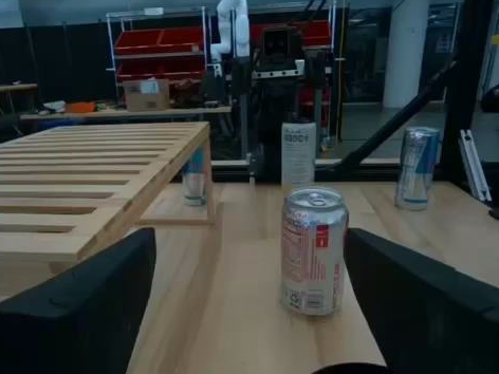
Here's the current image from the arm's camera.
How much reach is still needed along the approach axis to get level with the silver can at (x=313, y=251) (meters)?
0.187

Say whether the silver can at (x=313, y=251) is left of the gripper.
No.

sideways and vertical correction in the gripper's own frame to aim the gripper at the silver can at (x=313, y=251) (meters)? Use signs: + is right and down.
(0.071, 0.112)

